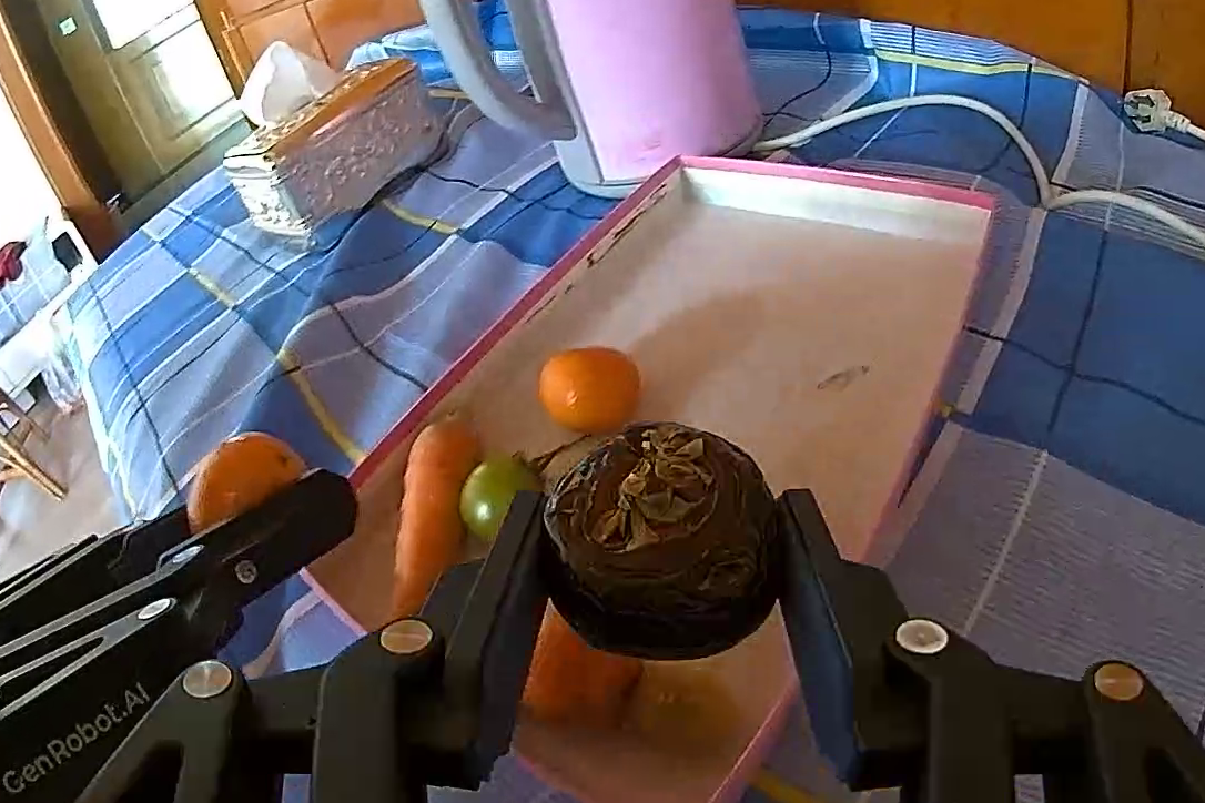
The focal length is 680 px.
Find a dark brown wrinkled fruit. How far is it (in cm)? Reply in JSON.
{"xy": [666, 522], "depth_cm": 10.3}
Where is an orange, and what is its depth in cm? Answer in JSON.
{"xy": [586, 388], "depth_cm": 26.3}
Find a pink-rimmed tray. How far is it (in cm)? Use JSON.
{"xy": [789, 307], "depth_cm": 31.3}
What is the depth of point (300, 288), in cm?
47.2
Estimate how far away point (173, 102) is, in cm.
329.0
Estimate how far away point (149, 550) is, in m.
0.134
